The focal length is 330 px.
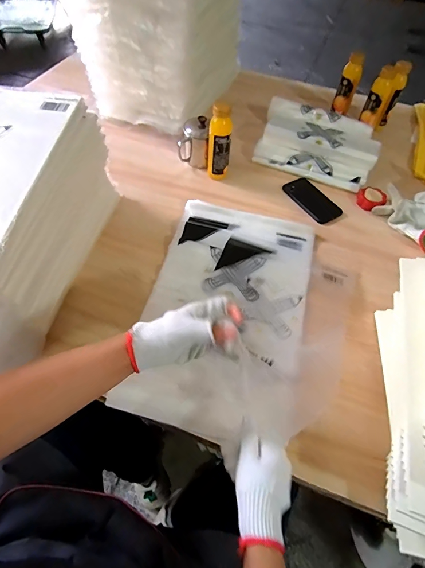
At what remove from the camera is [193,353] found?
1.408ft

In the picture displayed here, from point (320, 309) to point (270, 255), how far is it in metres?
0.144

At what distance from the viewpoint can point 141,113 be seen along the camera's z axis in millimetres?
902

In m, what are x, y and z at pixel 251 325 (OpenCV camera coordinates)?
(0.069, 0.072, 0.588)

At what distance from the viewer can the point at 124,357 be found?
383 mm

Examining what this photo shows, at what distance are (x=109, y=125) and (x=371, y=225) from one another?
720mm

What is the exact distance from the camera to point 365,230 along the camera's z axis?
75.1cm

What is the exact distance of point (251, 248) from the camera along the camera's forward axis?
0.683 m

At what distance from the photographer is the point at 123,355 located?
38.3 cm

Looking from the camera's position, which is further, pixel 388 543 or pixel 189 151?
pixel 388 543

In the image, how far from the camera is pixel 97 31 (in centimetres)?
74.4

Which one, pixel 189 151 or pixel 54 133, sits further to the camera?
pixel 189 151

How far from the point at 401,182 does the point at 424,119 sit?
1.069 ft

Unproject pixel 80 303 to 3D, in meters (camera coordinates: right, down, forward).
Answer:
(-0.245, 0.036, 0.616)

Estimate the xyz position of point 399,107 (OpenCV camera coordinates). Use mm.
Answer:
(603, -568, 1073)

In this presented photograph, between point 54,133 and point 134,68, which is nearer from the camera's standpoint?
point 54,133

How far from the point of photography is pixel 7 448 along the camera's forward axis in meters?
0.330

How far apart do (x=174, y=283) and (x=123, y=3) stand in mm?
591

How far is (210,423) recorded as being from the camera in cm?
49.5

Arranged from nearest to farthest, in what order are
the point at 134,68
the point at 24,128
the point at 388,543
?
the point at 24,128 → the point at 134,68 → the point at 388,543

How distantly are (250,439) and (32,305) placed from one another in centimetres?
36.1

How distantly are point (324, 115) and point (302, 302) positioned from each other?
0.585 m

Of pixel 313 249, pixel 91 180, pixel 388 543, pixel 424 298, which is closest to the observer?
pixel 424 298
